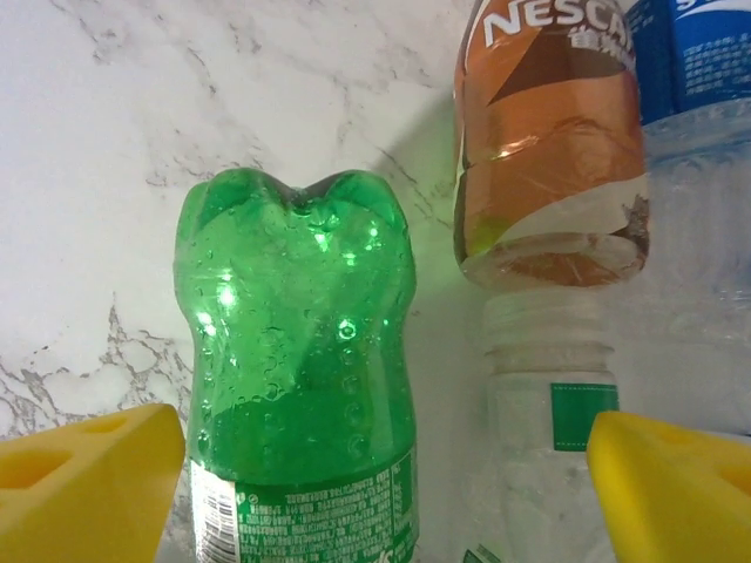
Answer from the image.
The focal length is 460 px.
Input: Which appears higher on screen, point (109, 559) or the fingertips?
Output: the fingertips
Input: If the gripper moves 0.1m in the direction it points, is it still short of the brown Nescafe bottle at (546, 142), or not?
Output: no
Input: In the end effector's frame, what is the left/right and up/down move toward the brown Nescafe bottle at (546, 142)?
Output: 4.3cm right, 4.5cm up
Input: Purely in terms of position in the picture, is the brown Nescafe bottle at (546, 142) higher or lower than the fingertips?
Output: higher
